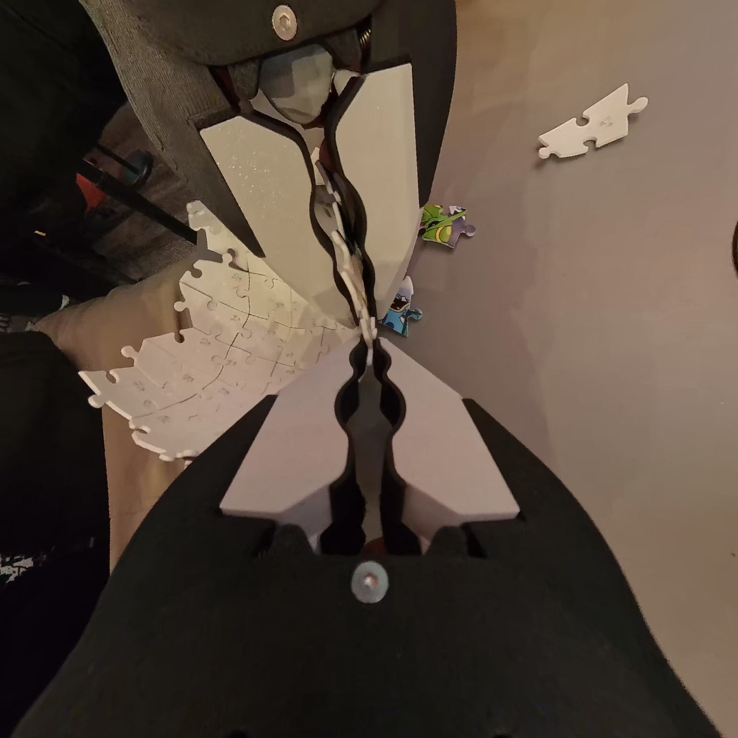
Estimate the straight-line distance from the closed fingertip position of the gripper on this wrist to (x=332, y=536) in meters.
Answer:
0.11

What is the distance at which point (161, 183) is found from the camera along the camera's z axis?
1.57 meters

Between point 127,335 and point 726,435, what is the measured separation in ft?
1.27

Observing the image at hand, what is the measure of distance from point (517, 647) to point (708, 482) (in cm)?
12.9

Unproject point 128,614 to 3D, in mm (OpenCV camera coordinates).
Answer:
(-38, 39, 49)

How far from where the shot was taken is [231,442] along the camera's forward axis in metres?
0.08

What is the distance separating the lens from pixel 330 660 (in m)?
0.04

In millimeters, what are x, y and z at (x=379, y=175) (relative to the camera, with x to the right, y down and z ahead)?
(3, -66, 106)

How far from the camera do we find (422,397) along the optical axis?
3.75 inches

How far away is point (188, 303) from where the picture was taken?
181 millimetres

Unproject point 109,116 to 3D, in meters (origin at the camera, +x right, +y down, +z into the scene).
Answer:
(-0.185, -0.180, 0.220)

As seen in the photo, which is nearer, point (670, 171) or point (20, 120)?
point (670, 171)

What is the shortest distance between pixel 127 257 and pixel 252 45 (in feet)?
6.21

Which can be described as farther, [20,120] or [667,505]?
[20,120]

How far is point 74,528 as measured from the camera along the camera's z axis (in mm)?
219

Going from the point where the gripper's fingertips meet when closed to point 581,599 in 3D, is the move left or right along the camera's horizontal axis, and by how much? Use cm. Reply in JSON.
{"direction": "right", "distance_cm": 3.5}

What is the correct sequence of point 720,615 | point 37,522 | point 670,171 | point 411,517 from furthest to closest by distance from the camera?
1. point 37,522
2. point 670,171
3. point 720,615
4. point 411,517

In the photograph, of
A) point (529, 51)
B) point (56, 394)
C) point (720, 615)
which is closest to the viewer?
point (720, 615)

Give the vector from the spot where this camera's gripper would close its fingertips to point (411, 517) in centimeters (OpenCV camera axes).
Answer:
(0.9, 4.9, -8.0)

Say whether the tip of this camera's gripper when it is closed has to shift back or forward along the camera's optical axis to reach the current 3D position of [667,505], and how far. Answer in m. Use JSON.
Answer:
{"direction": "back", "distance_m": 0.034}

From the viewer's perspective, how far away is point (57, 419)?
0.783 ft

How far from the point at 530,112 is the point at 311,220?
14.8 cm

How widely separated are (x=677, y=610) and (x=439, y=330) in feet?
0.47

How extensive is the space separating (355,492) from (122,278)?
164.6cm

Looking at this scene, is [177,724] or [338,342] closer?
[177,724]

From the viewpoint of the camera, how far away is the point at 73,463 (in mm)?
235

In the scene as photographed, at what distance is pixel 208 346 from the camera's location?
179mm
